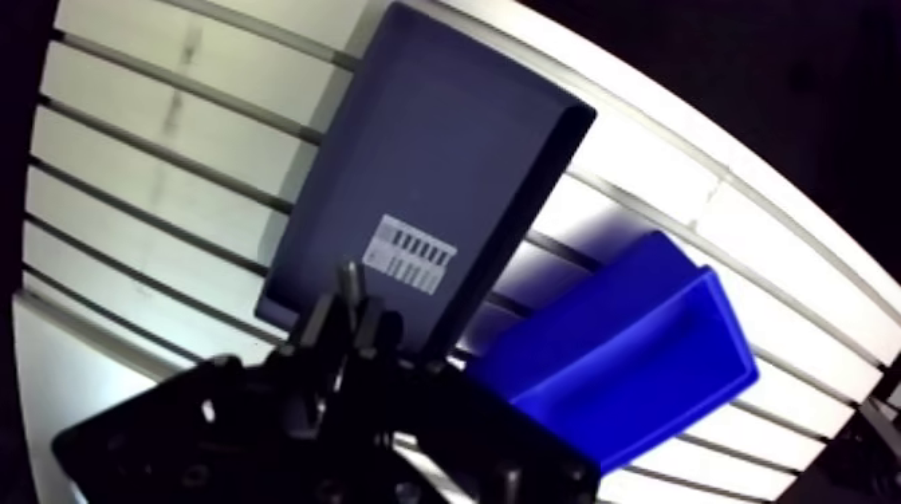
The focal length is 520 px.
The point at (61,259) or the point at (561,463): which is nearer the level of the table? point at (61,259)
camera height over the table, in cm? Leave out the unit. 30.2
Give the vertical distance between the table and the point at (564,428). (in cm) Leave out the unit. 2.1
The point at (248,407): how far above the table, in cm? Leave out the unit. 21.8
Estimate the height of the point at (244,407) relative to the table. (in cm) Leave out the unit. 21.8
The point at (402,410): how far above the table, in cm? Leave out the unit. 20.7
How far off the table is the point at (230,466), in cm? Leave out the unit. 24.1
